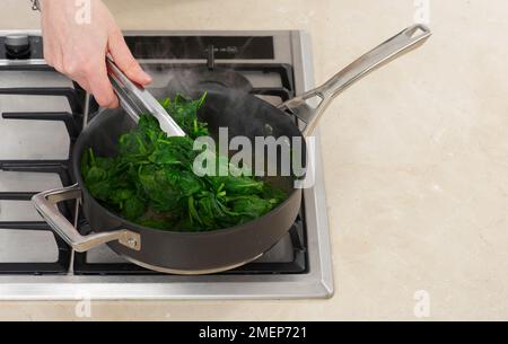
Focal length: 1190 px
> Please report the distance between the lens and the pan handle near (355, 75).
From the viewpoint of this photo, the pan handle near (355, 75) is 1.44 m away.
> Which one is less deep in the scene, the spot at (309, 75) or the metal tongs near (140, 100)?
In the depth comparison of the spot at (309, 75) and the metal tongs near (140, 100), the closer one is the metal tongs near (140, 100).
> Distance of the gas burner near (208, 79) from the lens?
From the viewpoint of this photo, the gas burner near (208, 79) is 1.55 m away.
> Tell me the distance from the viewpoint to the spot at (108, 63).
The camera is separated from the spot at (108, 63) by 1.40 m.
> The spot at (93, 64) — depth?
In this image, the depth of the spot at (93, 64) is roughly 1.38 m.
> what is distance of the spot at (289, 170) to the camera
The distance between the camera and the spot at (289, 170) comes out to 1.40 m.
